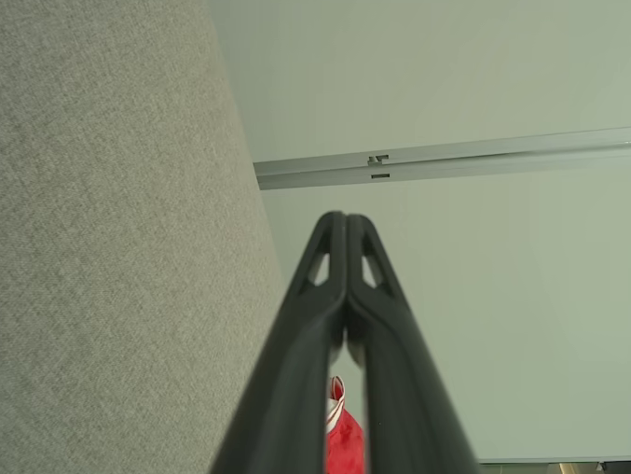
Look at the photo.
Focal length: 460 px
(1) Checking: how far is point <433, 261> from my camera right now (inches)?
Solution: 35.6 in.
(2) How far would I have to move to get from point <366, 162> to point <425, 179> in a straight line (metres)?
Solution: 0.110 m.
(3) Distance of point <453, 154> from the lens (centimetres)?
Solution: 77.8 cm.
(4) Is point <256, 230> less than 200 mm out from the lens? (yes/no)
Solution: No.
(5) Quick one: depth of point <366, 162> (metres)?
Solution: 0.804 m.
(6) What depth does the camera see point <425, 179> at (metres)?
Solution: 0.808 m.
